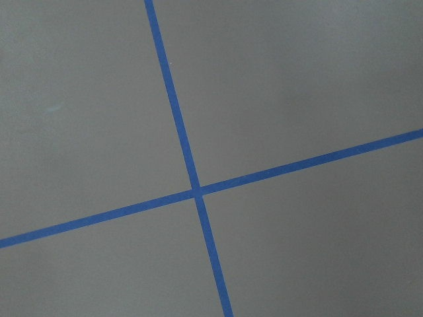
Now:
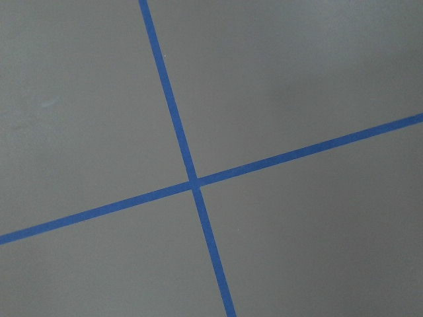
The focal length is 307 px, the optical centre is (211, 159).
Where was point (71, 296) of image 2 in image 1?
[73, 299]
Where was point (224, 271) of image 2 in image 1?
[225, 279]
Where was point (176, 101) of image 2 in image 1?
[180, 109]
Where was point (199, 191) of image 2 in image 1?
[202, 200]
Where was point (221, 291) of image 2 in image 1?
[221, 298]
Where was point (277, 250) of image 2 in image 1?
[278, 260]
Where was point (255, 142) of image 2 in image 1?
[259, 153]
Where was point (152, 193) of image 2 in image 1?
[155, 200]
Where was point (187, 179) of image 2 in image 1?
[190, 188]
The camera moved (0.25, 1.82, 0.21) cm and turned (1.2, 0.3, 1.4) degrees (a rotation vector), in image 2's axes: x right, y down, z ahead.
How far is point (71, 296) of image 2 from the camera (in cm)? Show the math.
Same point in image 1: (73, 299)
Lens distortion: small
Corrected for the turn = (73, 299) rotated by (-1.2, -0.3, -1.4) degrees = (73, 311)
Parallax in y = 311 - 296 = 15 px
Pixels from centre = 311 - 159 = 152 px
Depth = (focal length · move down - pixels from centre · move ahead) / parallax = (307 · 1.82 - 152 · 0.21) / 15 = (558.74 - 31.92) / 15 = 526.82 / 15 = 35.1 cm
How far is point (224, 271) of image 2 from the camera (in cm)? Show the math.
Same point in image 1: (225, 279)
Lens distortion: small
Corrected for the turn = (225, 279) rotated by (-1.2, -0.3, -1.4) degrees = (227, 286)
Parallax in y = 286 - 271 = 15 px
Pixels from centre = 286 - 159 = 127 px
Depth = (focal length · move down - pixels from centre · move ahead) / parallax = (307 · 1.82 - 127 · 0.21) / 15 = (558.74 - 26.67) / 15 = 532.07 / 15 = 35.5 cm
